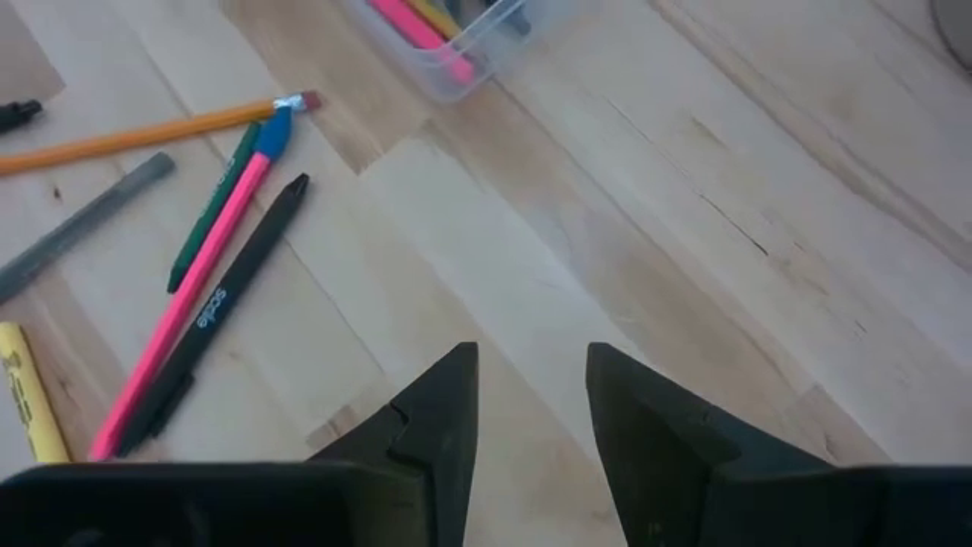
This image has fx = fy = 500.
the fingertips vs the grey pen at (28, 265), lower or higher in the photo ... lower
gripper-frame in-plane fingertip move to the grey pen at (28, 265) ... 23.3 centimeters to the left / 2.2 centimeters down
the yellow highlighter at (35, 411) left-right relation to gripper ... left
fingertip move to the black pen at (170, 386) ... 14.9 centimeters to the left / 6.4 centimeters down / 8.7 centimeters forward
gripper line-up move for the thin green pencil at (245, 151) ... 12.5 centimeters to the left / 3.0 centimeters up
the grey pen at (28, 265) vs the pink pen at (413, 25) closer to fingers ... the pink pen
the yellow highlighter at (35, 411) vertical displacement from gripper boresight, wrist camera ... 7.5 centimeters down
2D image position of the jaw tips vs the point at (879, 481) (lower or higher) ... higher
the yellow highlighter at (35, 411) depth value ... 21.5 centimeters
